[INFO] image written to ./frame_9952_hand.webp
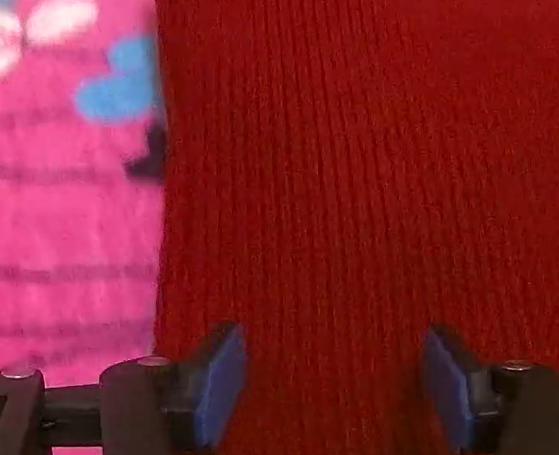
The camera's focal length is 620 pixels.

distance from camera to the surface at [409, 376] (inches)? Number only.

7

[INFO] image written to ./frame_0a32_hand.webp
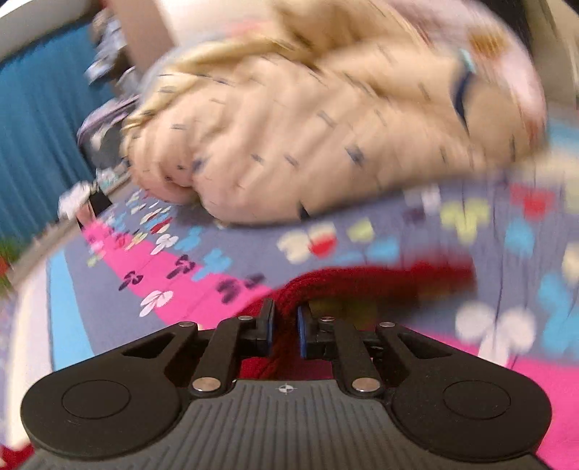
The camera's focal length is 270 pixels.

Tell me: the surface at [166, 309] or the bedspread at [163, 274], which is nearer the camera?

surface at [166, 309]

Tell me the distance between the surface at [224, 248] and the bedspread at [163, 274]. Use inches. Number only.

5

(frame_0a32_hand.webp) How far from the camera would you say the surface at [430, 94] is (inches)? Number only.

12

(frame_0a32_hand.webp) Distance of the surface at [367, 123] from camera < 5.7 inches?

no

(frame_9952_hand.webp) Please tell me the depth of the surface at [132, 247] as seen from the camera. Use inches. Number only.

9

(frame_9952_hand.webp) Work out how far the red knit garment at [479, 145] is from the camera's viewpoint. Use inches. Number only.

8

